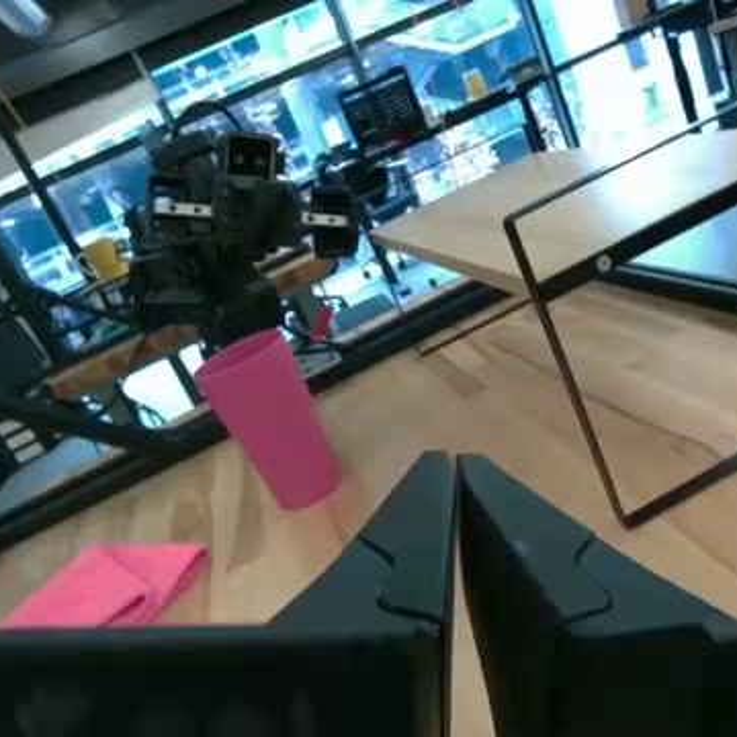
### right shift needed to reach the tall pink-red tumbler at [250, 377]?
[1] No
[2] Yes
1

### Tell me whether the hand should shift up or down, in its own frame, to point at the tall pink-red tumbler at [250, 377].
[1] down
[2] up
1

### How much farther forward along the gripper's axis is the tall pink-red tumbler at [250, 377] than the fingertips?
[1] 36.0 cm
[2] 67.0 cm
1

